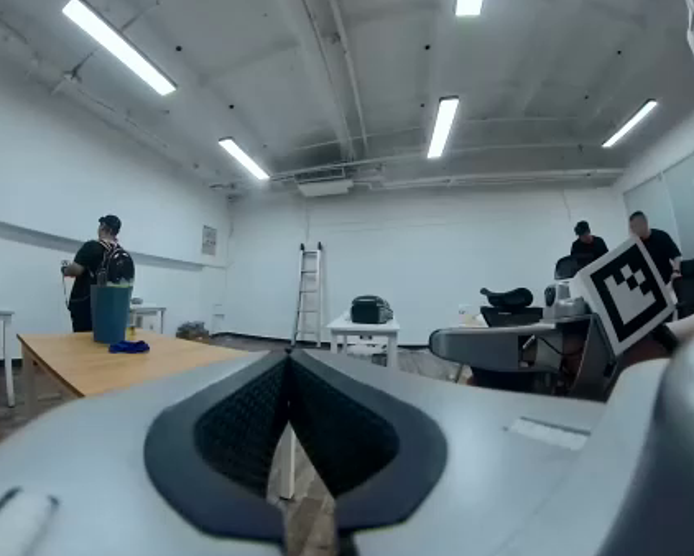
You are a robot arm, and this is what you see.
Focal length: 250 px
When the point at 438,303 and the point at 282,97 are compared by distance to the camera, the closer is the point at 282,97.
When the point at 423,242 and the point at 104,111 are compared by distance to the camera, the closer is the point at 104,111.
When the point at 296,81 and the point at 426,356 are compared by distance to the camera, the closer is the point at 296,81.
